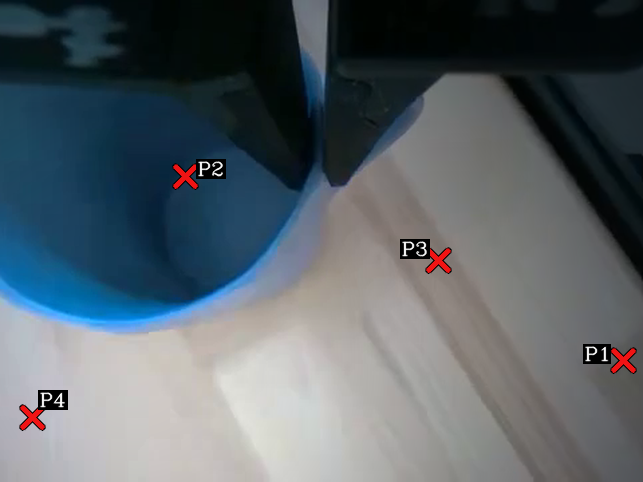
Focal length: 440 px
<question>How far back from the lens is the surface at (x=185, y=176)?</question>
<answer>The camera is 0.200 meters from the surface at (x=185, y=176).</answer>
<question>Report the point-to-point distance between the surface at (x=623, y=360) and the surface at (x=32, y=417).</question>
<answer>They're about 0.256 meters apart.</answer>
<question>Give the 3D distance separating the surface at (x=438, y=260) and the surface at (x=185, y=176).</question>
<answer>About 0.120 meters.</answer>
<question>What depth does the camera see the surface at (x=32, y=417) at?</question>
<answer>0.189 meters.</answer>
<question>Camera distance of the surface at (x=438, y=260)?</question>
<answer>About 0.193 meters from the camera.</answer>
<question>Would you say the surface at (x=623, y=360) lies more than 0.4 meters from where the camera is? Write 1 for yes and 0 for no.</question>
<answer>0</answer>
